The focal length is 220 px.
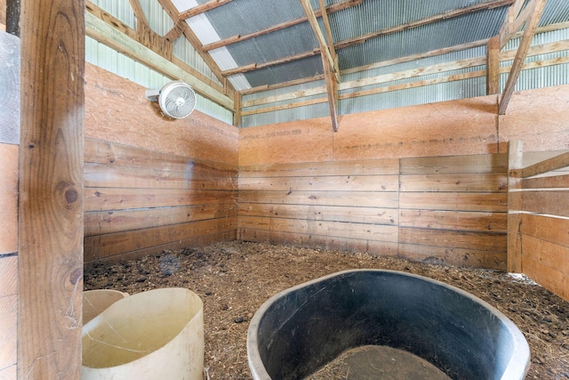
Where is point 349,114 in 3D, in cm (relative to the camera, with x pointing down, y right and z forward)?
(-90, 78, 268)

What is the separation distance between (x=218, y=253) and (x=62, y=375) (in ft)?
6.69

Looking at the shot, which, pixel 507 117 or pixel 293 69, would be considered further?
pixel 293 69

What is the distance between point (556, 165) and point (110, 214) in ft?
10.3

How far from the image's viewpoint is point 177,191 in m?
2.42

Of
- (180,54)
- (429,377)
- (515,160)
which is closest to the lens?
(429,377)

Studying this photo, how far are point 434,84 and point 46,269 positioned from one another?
3192 mm

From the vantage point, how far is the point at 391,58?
2596 millimetres

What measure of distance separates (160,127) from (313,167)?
68.2 inches

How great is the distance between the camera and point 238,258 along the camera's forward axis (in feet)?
7.73

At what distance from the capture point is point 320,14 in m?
2.29

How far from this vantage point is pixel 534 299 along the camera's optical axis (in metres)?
1.48

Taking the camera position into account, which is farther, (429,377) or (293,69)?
(293,69)

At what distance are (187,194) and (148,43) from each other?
157 cm

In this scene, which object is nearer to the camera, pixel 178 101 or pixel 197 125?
pixel 178 101

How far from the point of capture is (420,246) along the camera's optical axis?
2.28m

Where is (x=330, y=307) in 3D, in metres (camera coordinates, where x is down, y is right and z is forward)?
(0.64, 0.25, 1.23)

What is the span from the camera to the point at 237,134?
10.7 ft

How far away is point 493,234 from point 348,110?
1956mm

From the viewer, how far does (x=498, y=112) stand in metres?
2.05

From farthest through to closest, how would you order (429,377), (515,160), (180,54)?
1. (180,54)
2. (515,160)
3. (429,377)

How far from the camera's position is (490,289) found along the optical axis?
165 cm

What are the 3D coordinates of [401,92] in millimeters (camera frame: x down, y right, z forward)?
(-1126, 1346, 2590)
